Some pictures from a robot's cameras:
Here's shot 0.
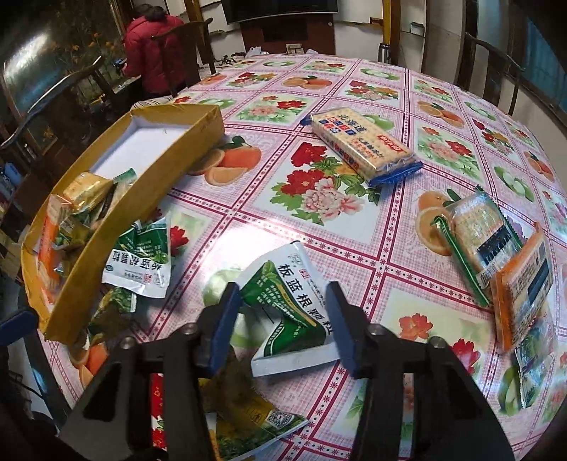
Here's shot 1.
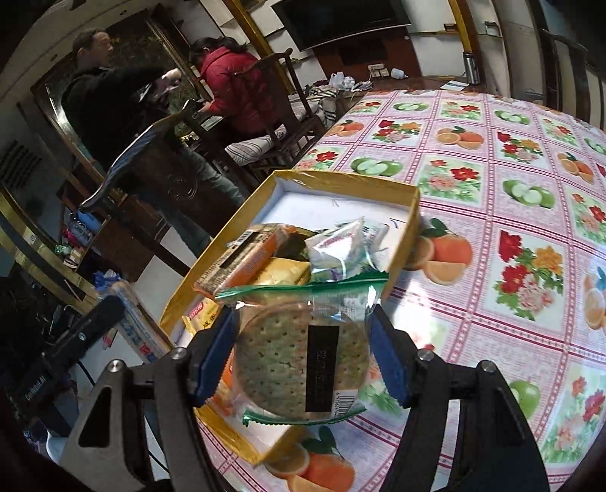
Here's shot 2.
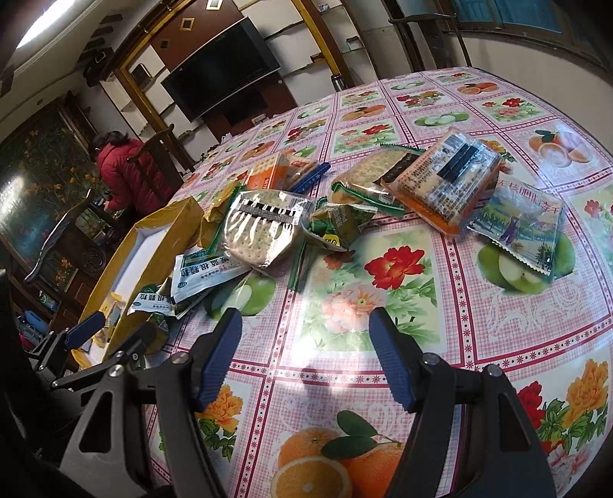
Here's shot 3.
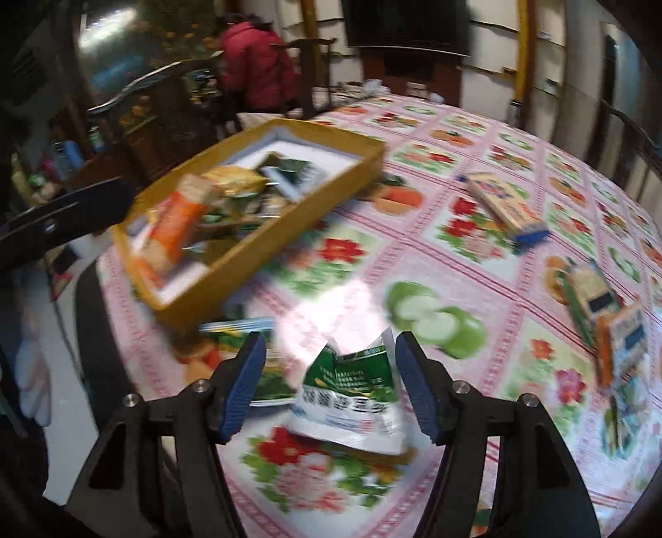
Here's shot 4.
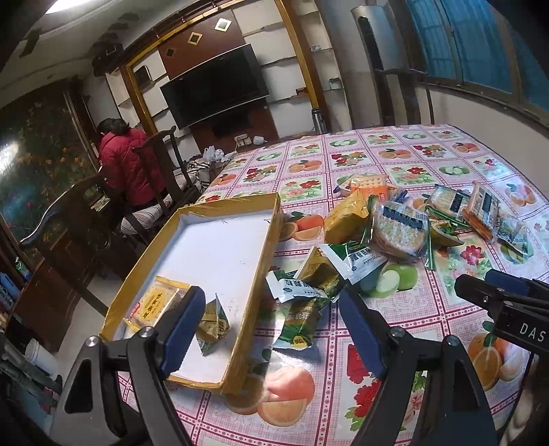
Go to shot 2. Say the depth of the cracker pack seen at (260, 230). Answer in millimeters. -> 197
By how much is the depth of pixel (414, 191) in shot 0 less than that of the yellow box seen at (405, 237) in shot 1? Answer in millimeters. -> 29
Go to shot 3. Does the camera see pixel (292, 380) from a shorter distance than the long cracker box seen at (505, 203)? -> yes
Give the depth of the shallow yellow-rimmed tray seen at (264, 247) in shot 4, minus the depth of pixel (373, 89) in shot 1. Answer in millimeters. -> -1342
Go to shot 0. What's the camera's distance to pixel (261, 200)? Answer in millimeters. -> 175
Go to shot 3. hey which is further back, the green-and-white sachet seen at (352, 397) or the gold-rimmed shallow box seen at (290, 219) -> gold-rimmed shallow box
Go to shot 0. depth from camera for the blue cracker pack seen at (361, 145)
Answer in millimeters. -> 168
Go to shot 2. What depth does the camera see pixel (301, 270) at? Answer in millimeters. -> 186
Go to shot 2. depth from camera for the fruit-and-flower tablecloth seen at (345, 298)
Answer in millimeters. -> 153
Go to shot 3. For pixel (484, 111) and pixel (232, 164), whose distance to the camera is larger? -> pixel (484, 111)
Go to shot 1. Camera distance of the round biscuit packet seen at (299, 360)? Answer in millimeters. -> 93
